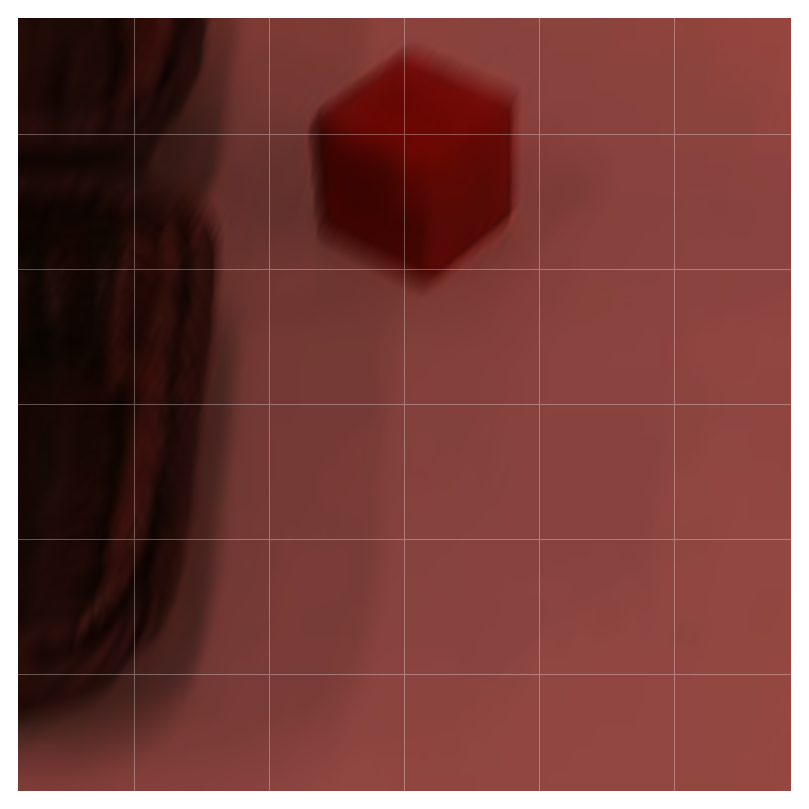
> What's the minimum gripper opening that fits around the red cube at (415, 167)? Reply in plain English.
2.7 in or so.
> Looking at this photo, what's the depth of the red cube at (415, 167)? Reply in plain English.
Roughly 22.0 in.
